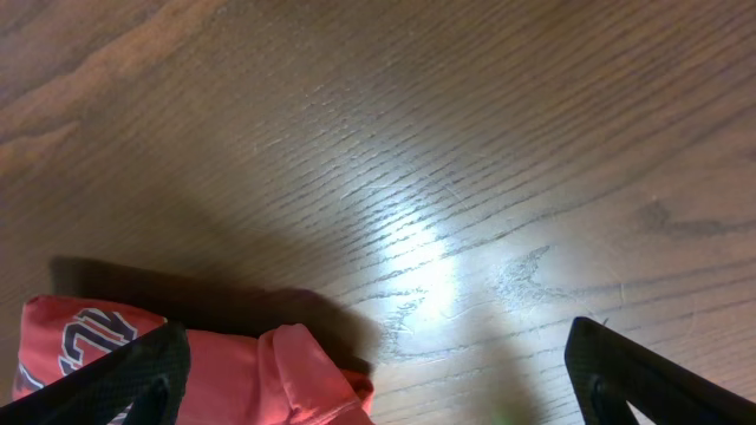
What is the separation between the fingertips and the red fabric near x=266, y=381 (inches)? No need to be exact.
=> 6 in
